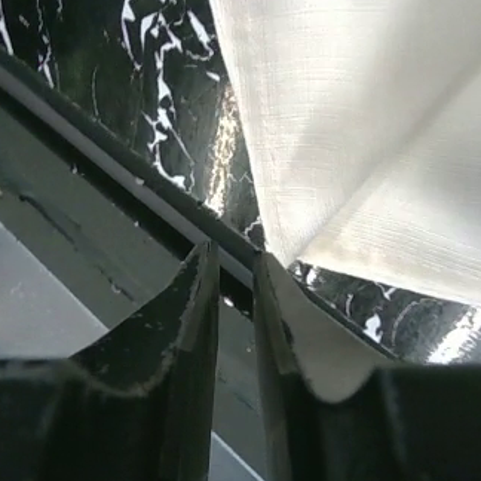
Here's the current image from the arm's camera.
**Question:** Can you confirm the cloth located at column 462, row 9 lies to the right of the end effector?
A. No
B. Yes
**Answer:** B

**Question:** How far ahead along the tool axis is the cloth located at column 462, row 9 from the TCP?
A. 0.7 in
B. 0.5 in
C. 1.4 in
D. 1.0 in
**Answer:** C

